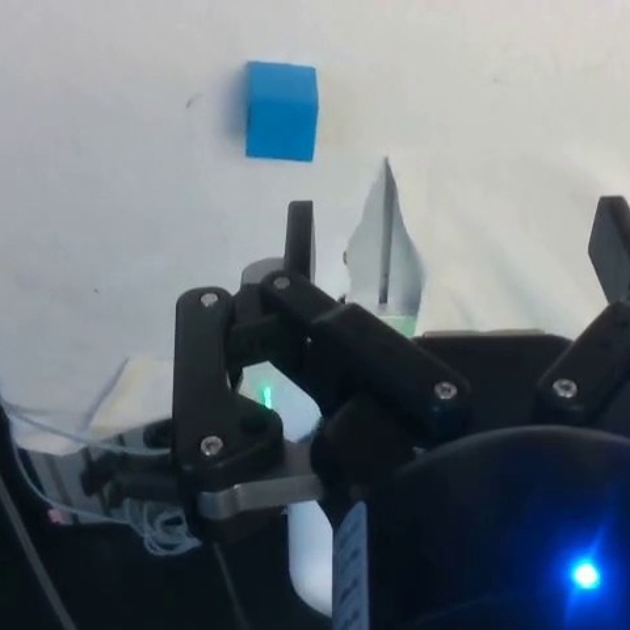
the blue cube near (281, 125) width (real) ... 46 millimeters.
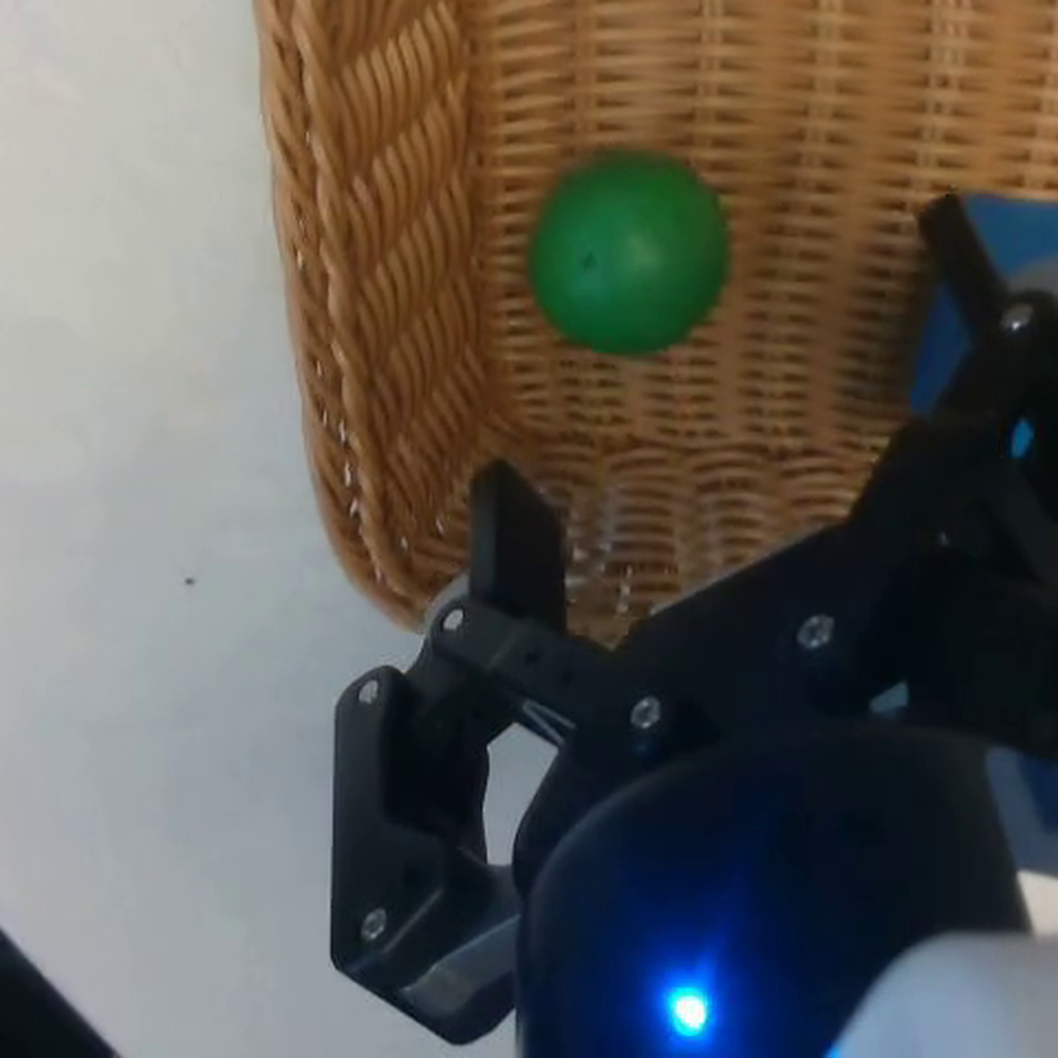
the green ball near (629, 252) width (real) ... 45 millimeters.
